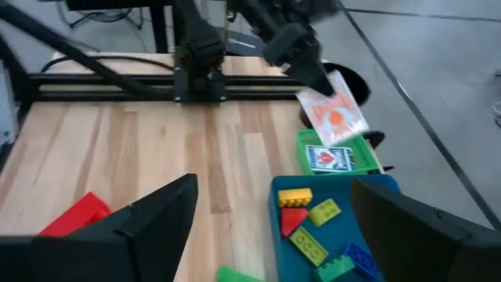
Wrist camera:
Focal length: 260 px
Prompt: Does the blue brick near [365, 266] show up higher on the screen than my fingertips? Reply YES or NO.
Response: NO.

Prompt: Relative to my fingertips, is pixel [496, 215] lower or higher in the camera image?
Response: Lower.

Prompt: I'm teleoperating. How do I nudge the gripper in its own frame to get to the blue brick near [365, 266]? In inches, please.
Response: Right 7.3 inches, then down 11.7 inches, then forward 9.2 inches.

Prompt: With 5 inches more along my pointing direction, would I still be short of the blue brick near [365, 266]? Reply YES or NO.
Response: YES.

